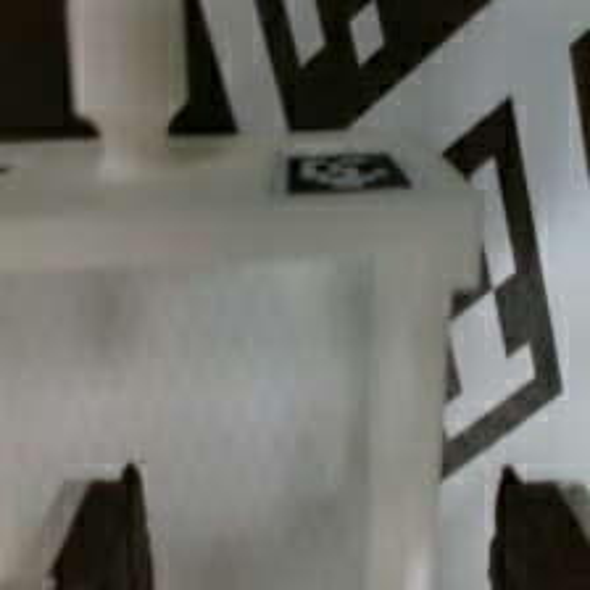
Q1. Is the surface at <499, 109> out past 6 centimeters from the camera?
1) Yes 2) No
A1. 1) Yes

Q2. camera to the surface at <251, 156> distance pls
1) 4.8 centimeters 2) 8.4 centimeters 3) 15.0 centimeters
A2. 2) 8.4 centimeters

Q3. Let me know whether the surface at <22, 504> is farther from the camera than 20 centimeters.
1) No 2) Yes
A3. 1) No

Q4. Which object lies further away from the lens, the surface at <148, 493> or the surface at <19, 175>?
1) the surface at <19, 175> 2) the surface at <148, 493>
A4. 2) the surface at <148, 493>

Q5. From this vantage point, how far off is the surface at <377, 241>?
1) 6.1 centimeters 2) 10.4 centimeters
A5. 1) 6.1 centimeters

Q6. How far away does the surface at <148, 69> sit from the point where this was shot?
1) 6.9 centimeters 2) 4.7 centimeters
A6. 1) 6.9 centimeters

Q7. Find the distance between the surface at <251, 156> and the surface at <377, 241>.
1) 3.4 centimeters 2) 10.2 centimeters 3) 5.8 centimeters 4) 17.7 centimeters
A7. 1) 3.4 centimeters

